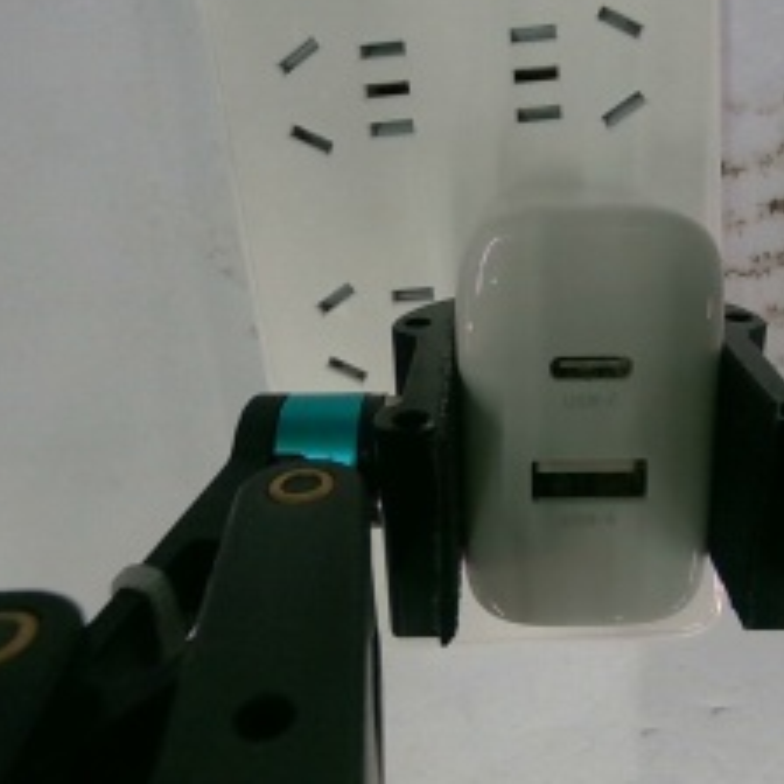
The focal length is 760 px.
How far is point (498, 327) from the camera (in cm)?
9.4
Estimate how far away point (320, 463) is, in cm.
7.9
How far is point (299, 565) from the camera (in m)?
0.06
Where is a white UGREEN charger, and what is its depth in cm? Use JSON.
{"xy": [593, 281], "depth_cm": 9.3}
